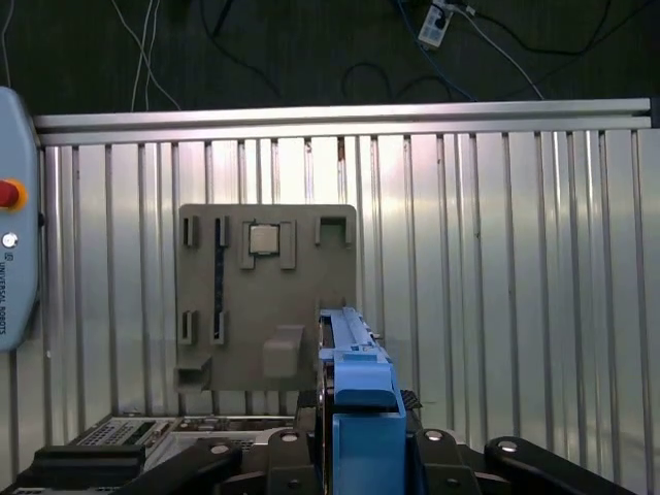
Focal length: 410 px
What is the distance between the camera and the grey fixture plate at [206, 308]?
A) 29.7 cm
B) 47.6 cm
B)
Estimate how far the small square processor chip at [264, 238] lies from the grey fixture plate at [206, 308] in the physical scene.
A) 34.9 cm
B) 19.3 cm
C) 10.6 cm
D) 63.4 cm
C)
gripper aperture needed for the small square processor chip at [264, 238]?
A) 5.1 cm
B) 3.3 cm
B)
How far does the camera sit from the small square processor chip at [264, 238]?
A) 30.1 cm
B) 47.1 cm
B)
